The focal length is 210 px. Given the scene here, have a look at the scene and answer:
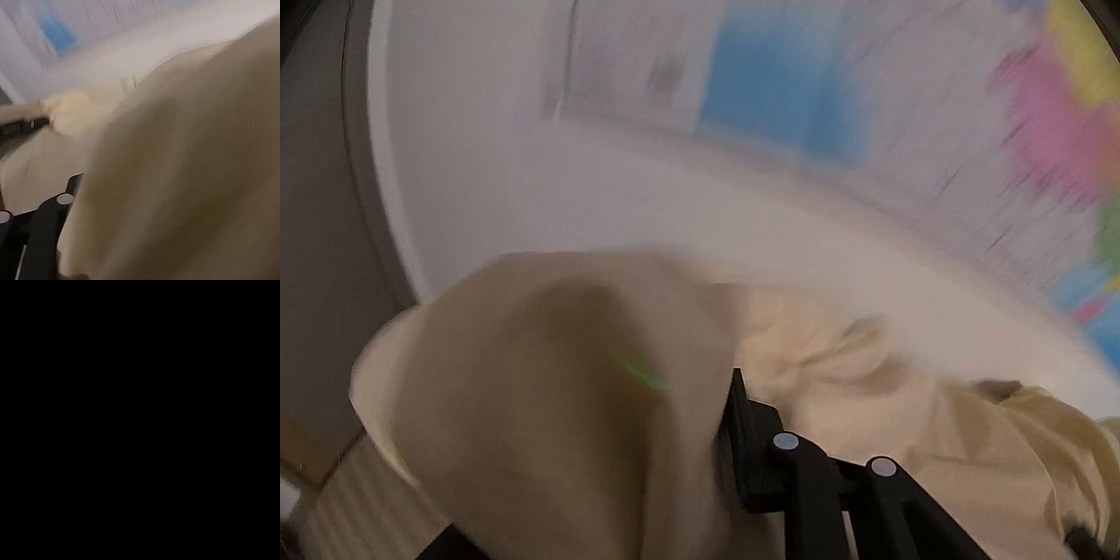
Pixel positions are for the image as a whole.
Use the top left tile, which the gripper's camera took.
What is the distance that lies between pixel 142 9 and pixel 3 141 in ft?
0.794

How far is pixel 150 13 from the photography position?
0.217 meters

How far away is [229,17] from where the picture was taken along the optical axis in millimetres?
170

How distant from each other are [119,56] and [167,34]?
4.66 inches

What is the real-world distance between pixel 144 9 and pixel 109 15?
0.064 meters

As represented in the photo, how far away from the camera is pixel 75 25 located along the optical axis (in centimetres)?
30.5

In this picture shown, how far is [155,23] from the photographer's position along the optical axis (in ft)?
0.752

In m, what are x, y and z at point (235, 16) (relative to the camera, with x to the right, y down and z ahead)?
(0.101, -0.117, 0.165)

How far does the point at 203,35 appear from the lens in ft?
0.688

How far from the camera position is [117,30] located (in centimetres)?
27.4

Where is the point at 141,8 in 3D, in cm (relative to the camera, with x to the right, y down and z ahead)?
(0.7, -15.7, 21.4)

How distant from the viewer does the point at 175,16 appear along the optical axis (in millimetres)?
204

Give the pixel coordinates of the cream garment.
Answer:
(224, 177)

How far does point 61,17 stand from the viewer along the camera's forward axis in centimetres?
29.9
